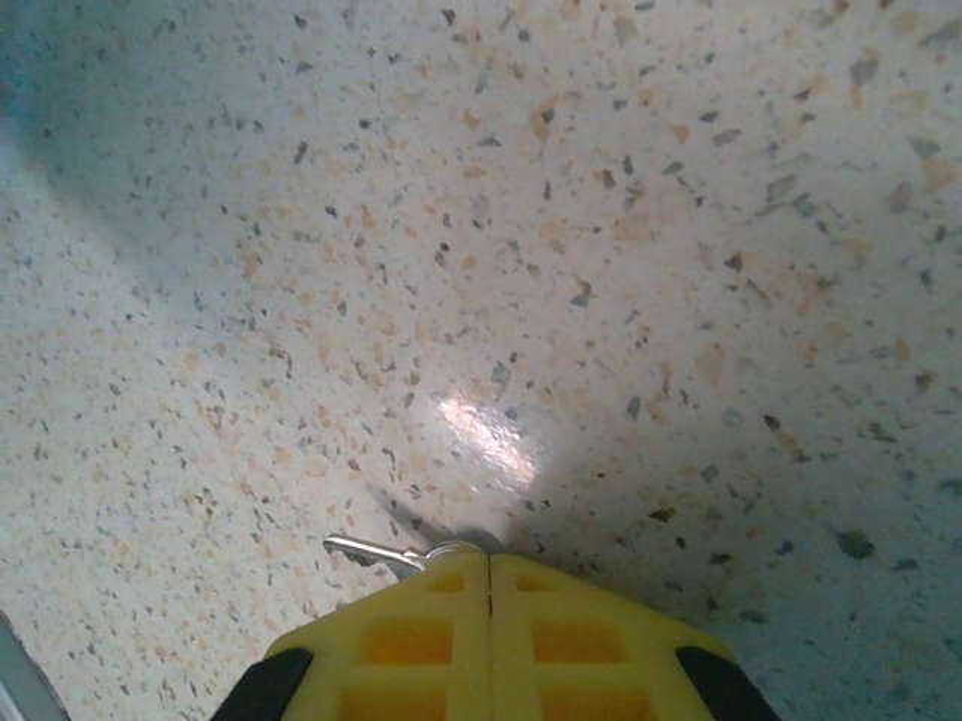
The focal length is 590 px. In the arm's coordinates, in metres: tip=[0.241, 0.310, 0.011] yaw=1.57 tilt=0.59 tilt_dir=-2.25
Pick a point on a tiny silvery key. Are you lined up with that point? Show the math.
Tiny silvery key: at (378, 555)
Going straight down, the gripper lands at: (501, 576)
Offset right in the picture ≈ -0.025 m
Offset up in the picture ≈ -0.001 m
Picture right, in the arm's axes = (cos(yaw), sin(yaw)) = (cos(1.57), sin(1.57)) = (0.001, 1.000)
Picture up, in the arm's axes = (-sin(yaw), cos(yaw)) = (-1.000, 0.001)
Move = offset right × picture right + offset up × picture up = -0.025 × (0.001, 1.000) + (-0.001) × (-1.000, 0.001) = (0.001, -0.025) m
New position = tip + move = (0.241, 0.310) + (0.001, -0.025) = (0.242, 0.285) m
Distance to move = √(0.001² + (-0.025)²) = 0.025 m
Lined up (within 0.02 m)? 0.025 ≥ 0.02, so no
